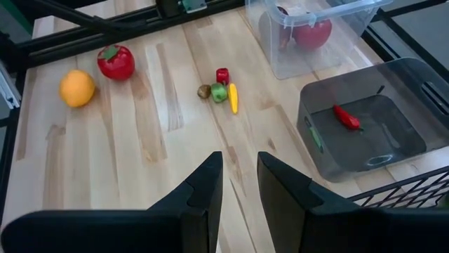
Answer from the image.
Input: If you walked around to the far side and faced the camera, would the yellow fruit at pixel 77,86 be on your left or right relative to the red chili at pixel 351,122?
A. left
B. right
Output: B. right
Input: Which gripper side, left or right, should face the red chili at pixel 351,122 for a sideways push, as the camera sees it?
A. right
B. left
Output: A. right
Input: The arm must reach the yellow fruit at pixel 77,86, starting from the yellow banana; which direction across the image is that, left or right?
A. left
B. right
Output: A. left
